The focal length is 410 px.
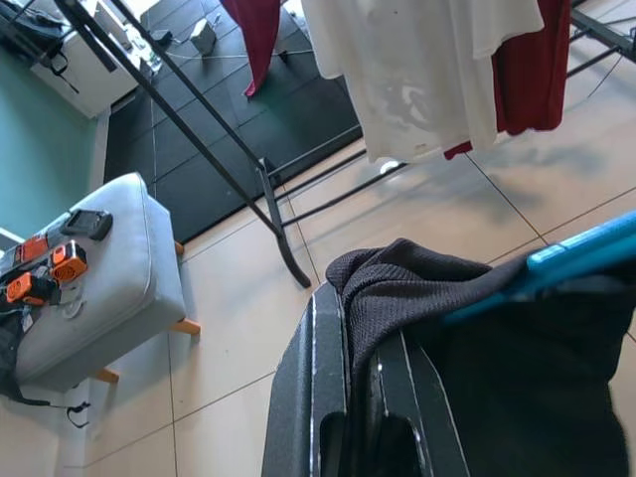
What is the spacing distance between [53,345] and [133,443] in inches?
15.21

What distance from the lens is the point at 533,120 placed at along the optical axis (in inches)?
35.17

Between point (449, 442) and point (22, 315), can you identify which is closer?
point (449, 442)

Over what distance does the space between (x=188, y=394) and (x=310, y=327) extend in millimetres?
1226

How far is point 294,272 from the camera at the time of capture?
1118 mm

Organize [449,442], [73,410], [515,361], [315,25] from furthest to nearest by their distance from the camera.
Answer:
1. [73,410]
2. [315,25]
3. [515,361]
4. [449,442]

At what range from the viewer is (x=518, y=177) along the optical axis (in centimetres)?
106.2

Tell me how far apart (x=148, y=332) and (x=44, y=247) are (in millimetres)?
394

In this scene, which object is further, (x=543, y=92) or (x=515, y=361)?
(x=543, y=92)

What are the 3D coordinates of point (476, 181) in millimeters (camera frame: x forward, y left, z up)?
(1102, -422, 153)

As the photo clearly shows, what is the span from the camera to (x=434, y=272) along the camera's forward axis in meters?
0.107

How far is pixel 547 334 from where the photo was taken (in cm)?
10.6

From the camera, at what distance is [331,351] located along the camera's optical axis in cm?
7.4

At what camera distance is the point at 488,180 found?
1.090 meters

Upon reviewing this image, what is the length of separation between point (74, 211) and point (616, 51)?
1513mm

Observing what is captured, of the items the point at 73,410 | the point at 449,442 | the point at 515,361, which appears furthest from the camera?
the point at 73,410

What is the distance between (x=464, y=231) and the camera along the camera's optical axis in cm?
105.0

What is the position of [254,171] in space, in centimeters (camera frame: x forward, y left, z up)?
(149.2, 24.3, 24.3)

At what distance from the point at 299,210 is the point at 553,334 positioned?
4.060 ft

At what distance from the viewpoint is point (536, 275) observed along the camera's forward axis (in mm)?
92

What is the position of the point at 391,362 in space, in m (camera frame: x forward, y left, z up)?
(0.071, -0.012, -0.022)

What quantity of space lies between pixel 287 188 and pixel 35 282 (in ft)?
2.530

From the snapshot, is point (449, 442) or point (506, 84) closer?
point (449, 442)
